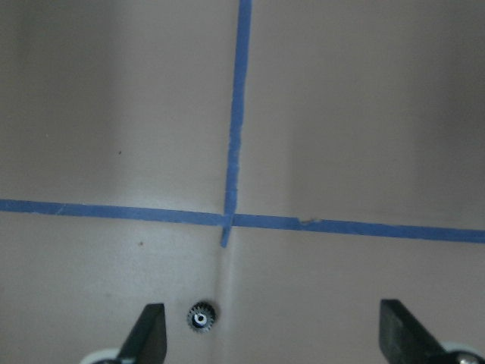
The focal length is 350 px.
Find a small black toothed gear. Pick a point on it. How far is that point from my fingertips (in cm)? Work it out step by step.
Where the fingertips would meet: at (269, 309), depth ≈ 16.0 cm
Small black toothed gear: at (201, 316), depth ≈ 28.2 cm
Ahead = object depth − fingertip depth = 28.2 − 16.0 = 12.2 cm
Right of the fingertips ≈ -4.6 cm
Down from the fingertips ≈ 5.0 cm
Distance = √(ahead² + right² + down²) = √(12.2² + (-4.6)² + 5.0²) = 14.0 cm
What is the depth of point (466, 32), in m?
0.26
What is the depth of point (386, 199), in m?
0.27
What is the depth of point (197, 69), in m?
0.28
